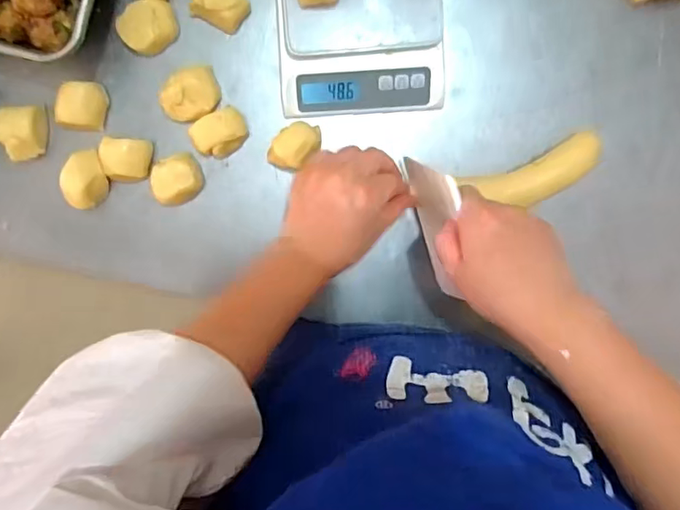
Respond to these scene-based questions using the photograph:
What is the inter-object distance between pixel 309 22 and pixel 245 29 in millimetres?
71

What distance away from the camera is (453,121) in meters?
0.523

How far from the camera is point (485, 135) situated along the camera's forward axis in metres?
0.523

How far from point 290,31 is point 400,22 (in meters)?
0.097

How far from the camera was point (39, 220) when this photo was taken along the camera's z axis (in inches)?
20.86

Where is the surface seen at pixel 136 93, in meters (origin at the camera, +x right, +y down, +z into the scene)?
(-0.197, -0.157, 0.510)

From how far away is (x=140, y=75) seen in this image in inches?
19.93

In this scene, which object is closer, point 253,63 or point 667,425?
point 667,425

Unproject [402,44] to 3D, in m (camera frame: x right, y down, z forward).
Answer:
(0.055, -0.187, 0.471)

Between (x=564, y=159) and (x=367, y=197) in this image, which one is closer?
(x=367, y=197)

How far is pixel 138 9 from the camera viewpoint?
0.465 metres

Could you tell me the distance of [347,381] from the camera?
0.383 m

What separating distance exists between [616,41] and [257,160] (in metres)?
0.354

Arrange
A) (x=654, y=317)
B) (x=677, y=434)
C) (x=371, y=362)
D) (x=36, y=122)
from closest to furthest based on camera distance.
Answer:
(x=677, y=434) < (x=371, y=362) < (x=36, y=122) < (x=654, y=317)

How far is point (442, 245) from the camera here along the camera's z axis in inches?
16.75

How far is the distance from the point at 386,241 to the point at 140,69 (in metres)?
0.292

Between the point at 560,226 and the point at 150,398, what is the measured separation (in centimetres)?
39.7

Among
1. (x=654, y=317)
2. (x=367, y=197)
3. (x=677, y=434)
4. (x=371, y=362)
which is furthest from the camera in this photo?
(x=654, y=317)

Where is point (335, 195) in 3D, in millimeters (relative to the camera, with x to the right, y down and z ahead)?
(-4, -49, 430)

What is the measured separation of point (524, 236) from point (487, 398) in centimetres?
11.4

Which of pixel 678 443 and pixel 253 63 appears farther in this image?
pixel 253 63

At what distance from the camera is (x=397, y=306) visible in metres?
0.558

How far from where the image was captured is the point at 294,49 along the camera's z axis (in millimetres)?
473
